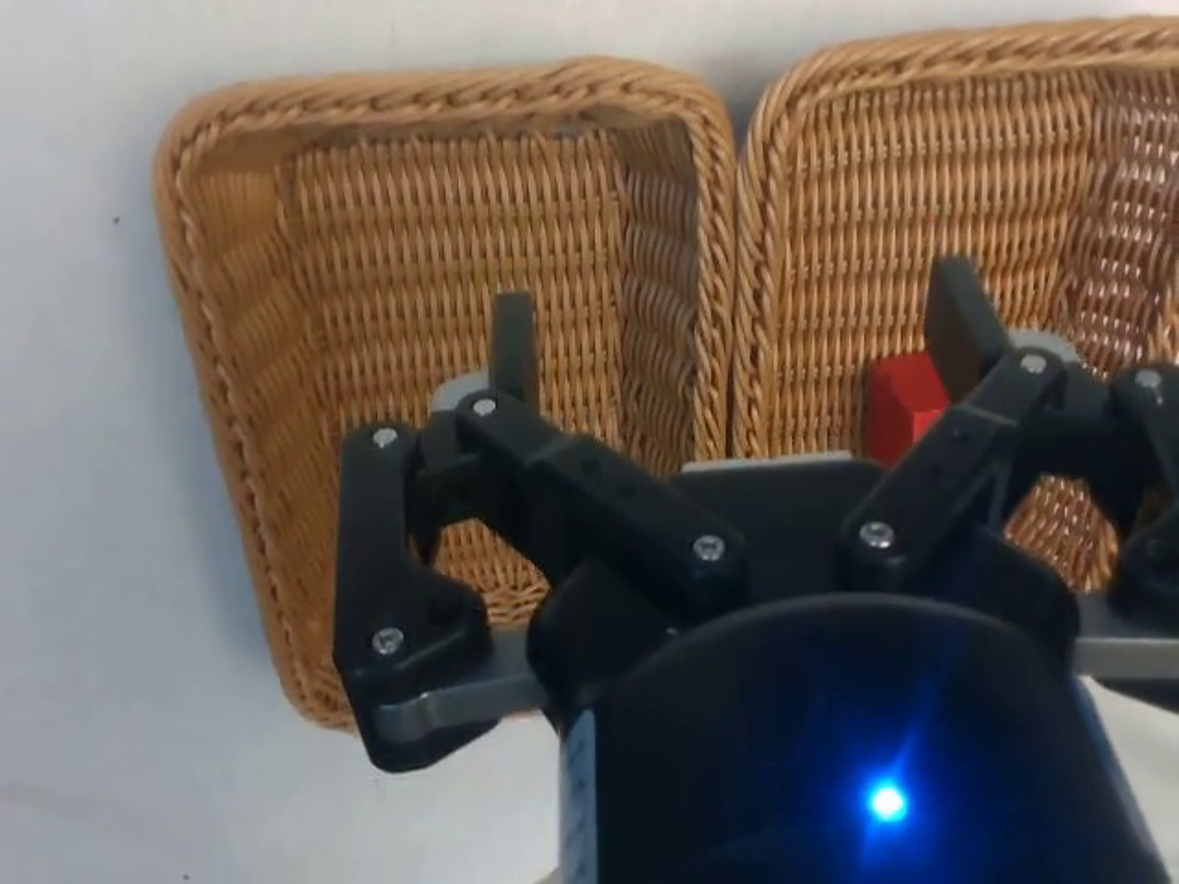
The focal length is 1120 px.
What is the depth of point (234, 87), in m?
0.355
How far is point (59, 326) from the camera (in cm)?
45.6
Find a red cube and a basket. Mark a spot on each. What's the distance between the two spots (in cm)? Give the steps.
Red cube: pixel (907, 395), depth ~ 47.1 cm
Basket: pixel (350, 216), depth ~ 43.4 cm
Gap across the image ~ 23.5 cm
Depth gap = 47.1 - 43.4 = 3.7 cm
Straight-line distance = sqrt(gap across the image**2 + depth gap**2) = sqrt(23.5**2 + 3.7**2) = 23.8 cm
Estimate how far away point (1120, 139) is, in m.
0.449
